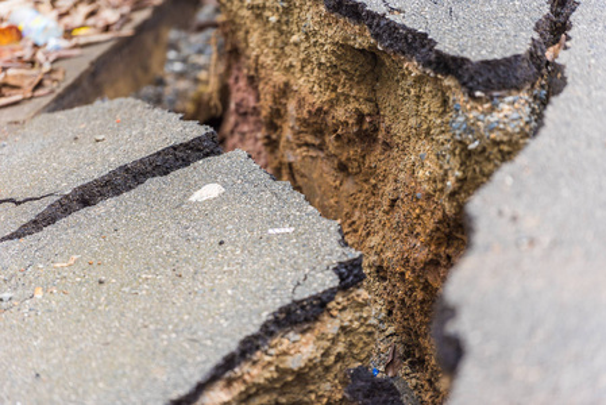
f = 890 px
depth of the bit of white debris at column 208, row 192 about 49.4 inches
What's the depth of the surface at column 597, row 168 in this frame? about 40.5 inches
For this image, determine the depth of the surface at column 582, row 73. about 45.0 inches
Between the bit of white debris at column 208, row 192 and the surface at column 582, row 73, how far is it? about 20.8 inches
